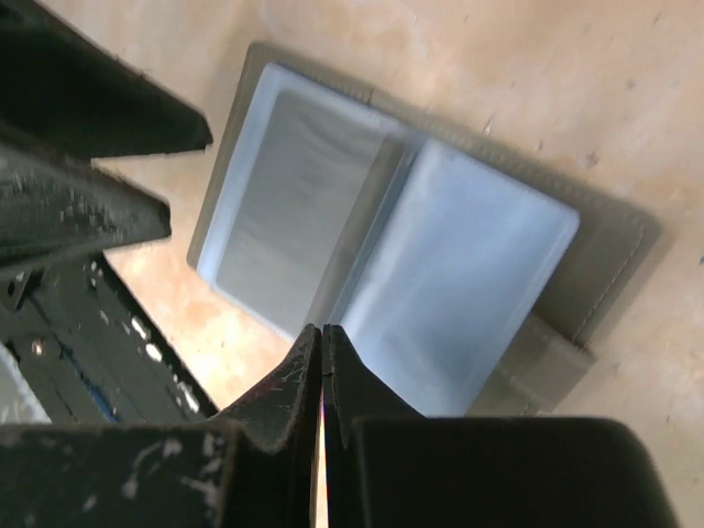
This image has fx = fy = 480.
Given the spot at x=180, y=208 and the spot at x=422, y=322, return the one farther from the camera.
The spot at x=180, y=208, by depth.
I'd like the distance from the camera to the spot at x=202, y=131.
The depth is 6.3 inches.
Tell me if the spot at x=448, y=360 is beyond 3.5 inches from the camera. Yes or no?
yes
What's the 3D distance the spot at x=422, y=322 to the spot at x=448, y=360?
They're about 0.6 inches apart.
